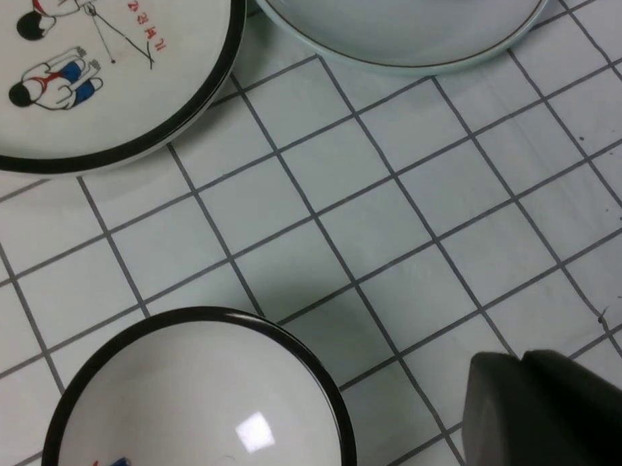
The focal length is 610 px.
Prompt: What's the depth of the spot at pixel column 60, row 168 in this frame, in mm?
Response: 278

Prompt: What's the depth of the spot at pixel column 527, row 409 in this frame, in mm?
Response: 97

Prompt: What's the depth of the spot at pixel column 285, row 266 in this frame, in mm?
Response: 298

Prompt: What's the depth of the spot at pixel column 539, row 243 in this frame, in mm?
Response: 314

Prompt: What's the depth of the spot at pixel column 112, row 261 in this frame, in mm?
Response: 290

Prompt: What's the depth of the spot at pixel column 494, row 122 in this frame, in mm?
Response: 334

